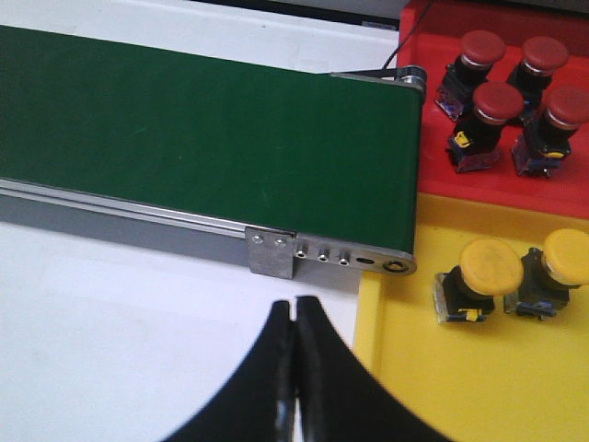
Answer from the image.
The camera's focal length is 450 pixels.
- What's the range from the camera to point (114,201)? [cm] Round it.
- 31 cm
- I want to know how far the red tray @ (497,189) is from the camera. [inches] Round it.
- 16 in
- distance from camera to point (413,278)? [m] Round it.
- 0.35 m
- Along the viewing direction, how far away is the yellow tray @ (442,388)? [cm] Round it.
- 31 cm
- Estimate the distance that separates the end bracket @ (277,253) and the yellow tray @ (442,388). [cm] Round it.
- 14 cm
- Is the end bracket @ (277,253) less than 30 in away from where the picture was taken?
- yes
